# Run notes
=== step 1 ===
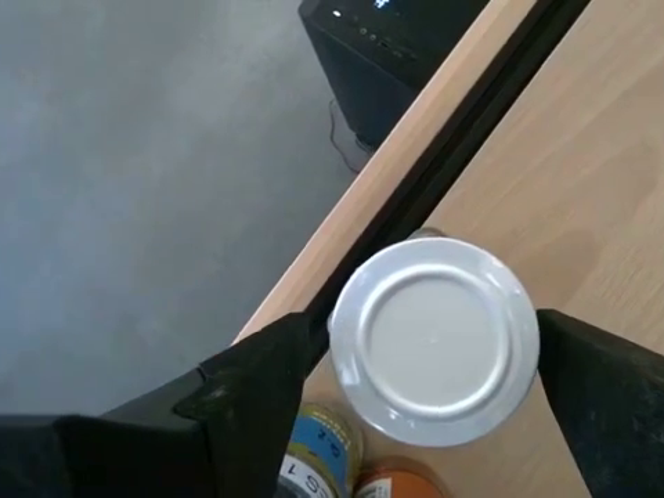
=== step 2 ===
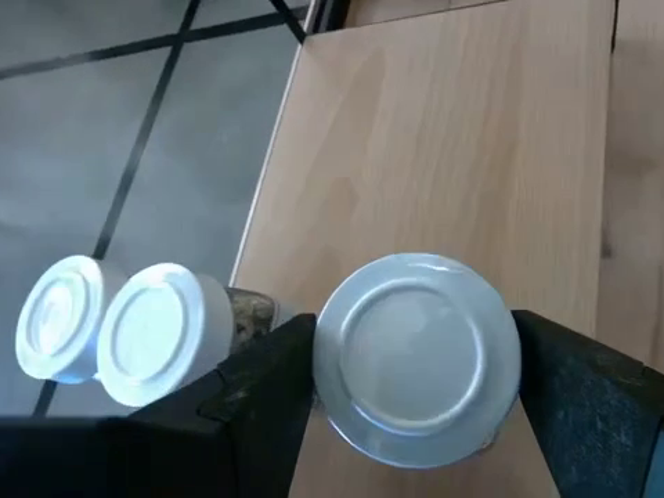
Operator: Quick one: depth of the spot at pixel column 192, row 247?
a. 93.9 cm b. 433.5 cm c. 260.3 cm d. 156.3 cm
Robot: d
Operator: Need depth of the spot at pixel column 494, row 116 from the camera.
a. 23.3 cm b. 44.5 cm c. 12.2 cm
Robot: a
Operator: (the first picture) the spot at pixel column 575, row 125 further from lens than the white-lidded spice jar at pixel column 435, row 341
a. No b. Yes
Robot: b
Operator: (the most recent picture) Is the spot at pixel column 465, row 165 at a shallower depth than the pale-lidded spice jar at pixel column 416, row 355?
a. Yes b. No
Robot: b
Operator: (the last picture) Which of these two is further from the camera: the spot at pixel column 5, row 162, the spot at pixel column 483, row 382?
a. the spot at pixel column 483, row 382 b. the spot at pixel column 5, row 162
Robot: b
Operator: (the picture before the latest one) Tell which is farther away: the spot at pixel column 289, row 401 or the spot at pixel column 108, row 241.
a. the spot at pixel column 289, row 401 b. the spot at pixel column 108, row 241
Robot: b
